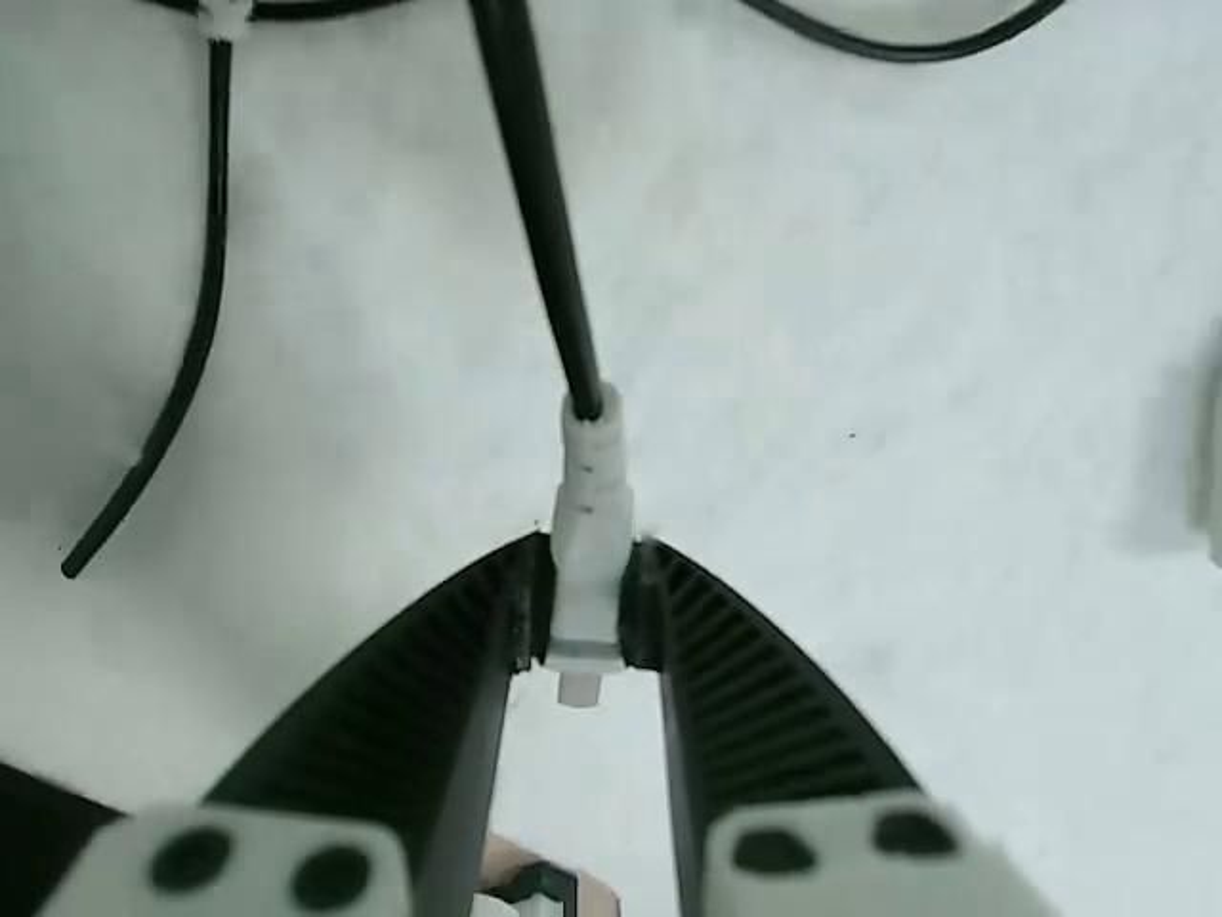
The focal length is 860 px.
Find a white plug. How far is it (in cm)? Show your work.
Position in the image: (592, 524)
Edges: (550, 543), (630, 547)
Apparent size = sqrt((630 - 550)^2 + (547 - 543)^2) = 80 px
Physical size: about 1.2 cm
Depth = focal length * physical size / apparent size = 860 * 1.2 / 80 = 12.9 cm
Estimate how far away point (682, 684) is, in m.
0.102
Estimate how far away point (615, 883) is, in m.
0.252
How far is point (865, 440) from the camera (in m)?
0.188
